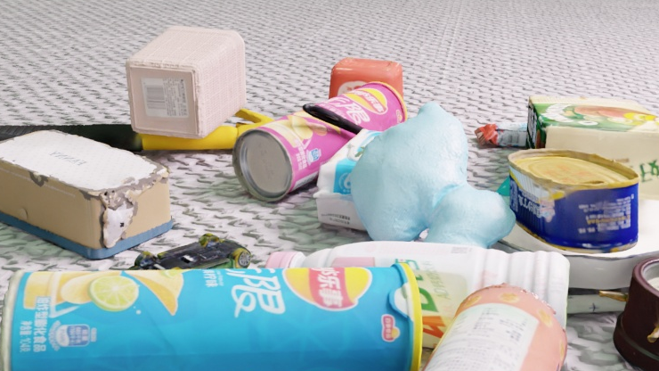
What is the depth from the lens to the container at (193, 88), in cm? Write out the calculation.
Edges: (126, 80), (246, 80)
True span across the line of sight ≈ 12.2 cm
Span in the image = 246 − 126 = 120 px
Focal length ≈ 820 px
Depth = focal length × true span / span in the image = 820 × 12.2 / 120 = 83.4 cm
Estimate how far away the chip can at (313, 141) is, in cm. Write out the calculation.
Edges: (236, 177), (401, 94)
True span across the line of sight ≈ 18.4 cm
Span in the image = √((401 − 236)² + (177 − 94)²) = 185 px
Depth = focal length × true span / span in the image = 820 × 18.4 / 185 = 81.6 cm
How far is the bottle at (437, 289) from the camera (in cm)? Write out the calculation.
Edges: (265, 264), (568, 264)
True span across the line of sight ≈ 19.8 cm
Span in the image = 568 − 265 = 303 px
Depth = focal length × true span / span in the image = 820 × 19.8 / 303 = 53.6 cm
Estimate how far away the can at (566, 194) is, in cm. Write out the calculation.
Edges: (509, 200), (638, 200)
True span across the line of sight ≈ 9.5 cm
Span in the image = 638 − 509 = 129 px
Depth = focal length × true span / span in the image = 820 × 9.5 / 129 = 60.4 cm
